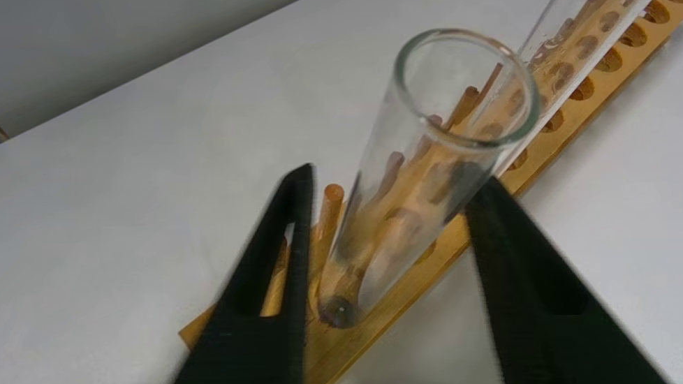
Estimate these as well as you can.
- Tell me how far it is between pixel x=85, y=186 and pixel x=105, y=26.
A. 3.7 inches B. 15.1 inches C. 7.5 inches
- A.
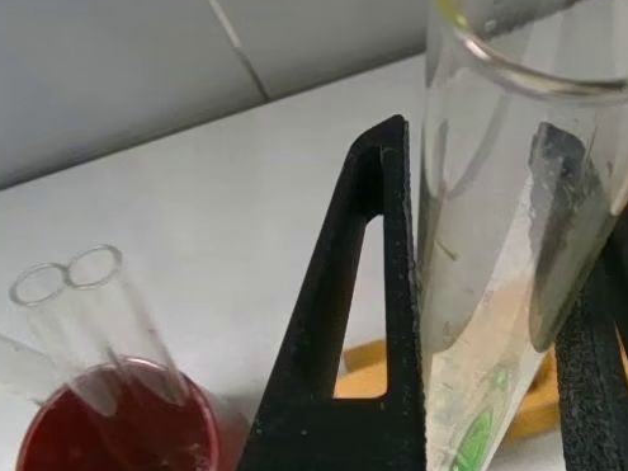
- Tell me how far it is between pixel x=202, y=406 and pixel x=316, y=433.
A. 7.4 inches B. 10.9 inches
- B.
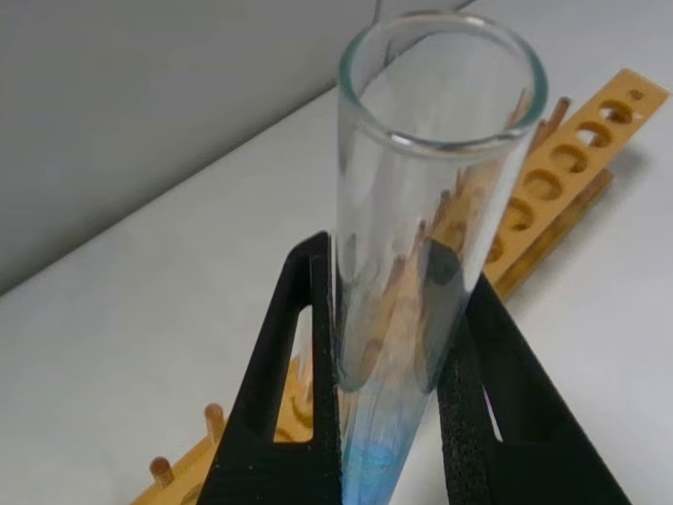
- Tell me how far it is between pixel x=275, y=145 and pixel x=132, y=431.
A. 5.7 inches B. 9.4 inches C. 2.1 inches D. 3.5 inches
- B.
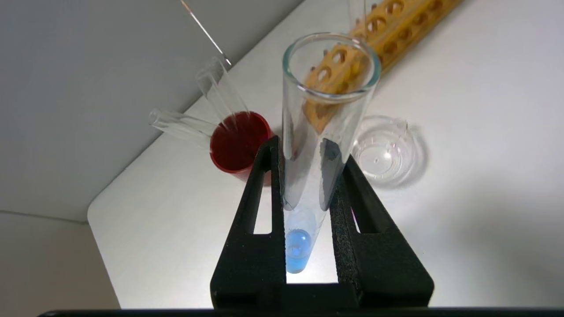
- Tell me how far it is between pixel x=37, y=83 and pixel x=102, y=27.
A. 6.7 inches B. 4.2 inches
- B.
